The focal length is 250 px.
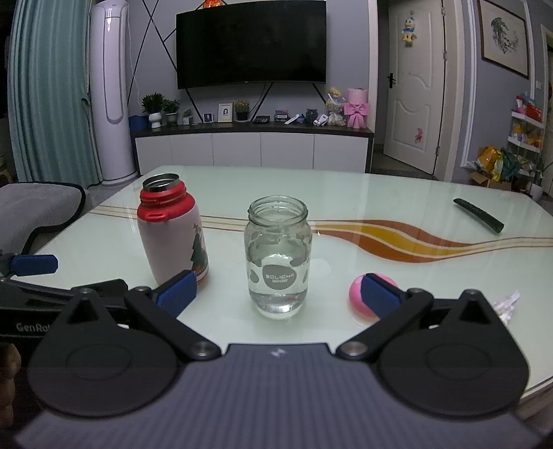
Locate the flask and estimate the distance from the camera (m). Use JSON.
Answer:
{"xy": [171, 230], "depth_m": 0.253}

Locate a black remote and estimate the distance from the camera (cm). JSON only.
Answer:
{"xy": [479, 215], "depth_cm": 44.3}

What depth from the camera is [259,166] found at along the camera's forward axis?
180.9 cm

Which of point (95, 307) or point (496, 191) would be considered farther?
point (496, 191)

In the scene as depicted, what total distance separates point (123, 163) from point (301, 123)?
1567 mm

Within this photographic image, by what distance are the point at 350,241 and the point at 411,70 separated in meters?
2.486

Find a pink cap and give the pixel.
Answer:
(356, 296)

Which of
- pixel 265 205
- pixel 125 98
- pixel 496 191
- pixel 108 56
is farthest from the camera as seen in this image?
pixel 125 98

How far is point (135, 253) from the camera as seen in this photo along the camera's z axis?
0.373 metres

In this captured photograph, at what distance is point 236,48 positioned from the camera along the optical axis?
1.610 meters

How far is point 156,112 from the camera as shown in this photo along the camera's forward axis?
1969 millimetres

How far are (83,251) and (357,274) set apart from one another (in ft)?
1.532

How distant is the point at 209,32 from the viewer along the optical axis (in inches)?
61.45

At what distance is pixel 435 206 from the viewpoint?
51.2 centimetres

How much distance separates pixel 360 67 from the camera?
1.644 m

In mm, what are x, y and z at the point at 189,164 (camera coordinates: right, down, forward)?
(-680, -374, 1890)

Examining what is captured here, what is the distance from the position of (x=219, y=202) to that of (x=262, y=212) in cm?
31.5

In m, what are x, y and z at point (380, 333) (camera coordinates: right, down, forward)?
(0.029, 0.034, 0.063)

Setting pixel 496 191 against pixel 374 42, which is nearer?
pixel 496 191

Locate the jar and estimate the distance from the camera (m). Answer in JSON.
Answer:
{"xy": [278, 257], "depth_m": 0.230}

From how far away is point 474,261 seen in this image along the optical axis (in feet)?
1.098
